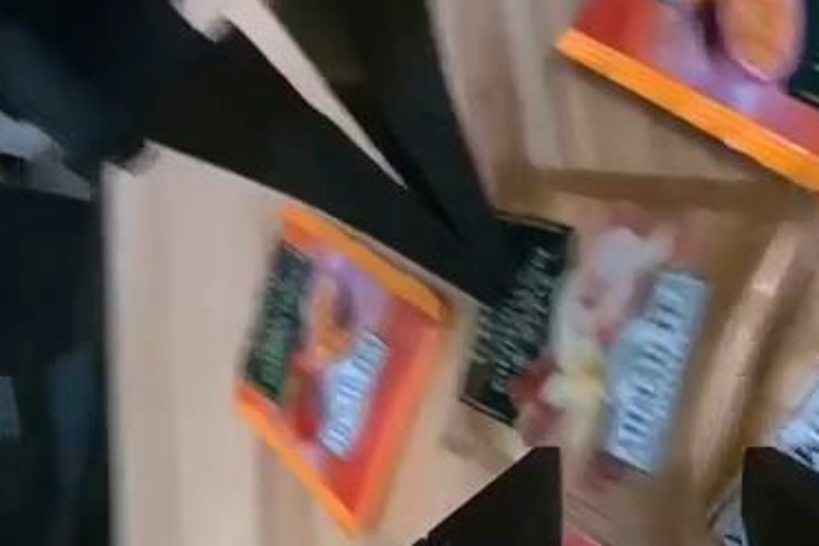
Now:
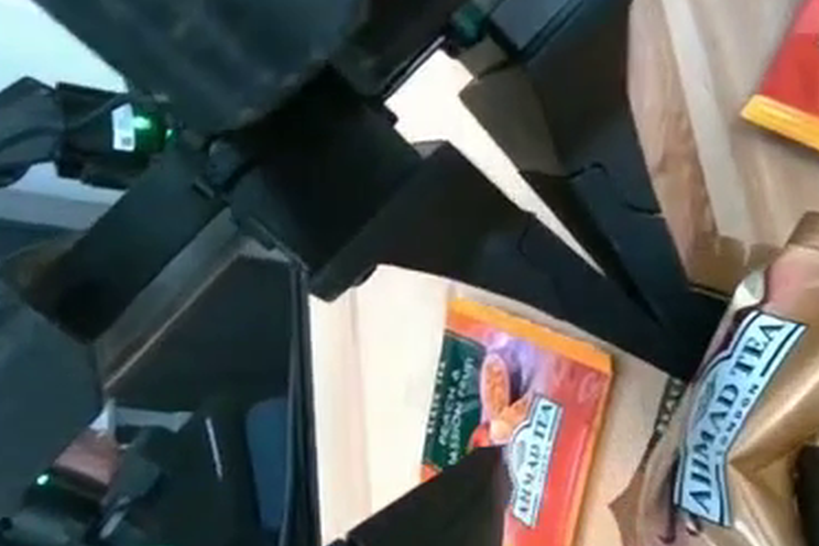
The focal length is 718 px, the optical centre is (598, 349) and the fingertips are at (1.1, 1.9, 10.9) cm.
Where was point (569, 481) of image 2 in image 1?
[386, 413]
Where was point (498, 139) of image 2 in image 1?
[297, 38]
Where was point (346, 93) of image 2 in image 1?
out of view
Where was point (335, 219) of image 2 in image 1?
[101, 91]
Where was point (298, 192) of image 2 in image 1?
[58, 59]
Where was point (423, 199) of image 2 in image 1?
[203, 80]
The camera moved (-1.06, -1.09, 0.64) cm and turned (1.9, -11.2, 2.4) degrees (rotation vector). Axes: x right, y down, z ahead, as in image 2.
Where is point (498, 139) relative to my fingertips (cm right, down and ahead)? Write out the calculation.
Same point in image 1: (297, 38)
Lens distortion: too large to triangulate
Depth ≈ 14.3 cm
Right of the camera = (x - centre x) * depth / focal length = (498 - 598) * 14.3 / 718 = -2.0 cm
Down from the camera = (y - centre y) * depth / focal length = (139 - 349) * 14.3 / 718 = -4.2 cm
Offset = (right, down, depth) - fingertips = (-2.0, -4.2, 14.3) - (1.1, 1.9, 10.9) = (-3.1, -6.1, 3.4) cm
Between the fingers? no
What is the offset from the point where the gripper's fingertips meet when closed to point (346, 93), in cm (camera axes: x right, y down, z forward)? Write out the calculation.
Same point in image 1: out of view, so can't triangulate
Depth ≈ 10.2 cm
Right of the camera = (x - centre x) * depth / focal length = (346 - 598) * 10.2 / 718 = -3.6 cm
Down from the camera = (y - centre y) * depth / focal length = (93 - 349) * 10.2 / 718 = -3.6 cm
Offset = (right, down, depth) - fingertips = (-3.6, -3.6, 10.2) - (1.1, 1.9, 10.9) = (-4.7, -5.5, -0.7) cm
Between the fingers? no
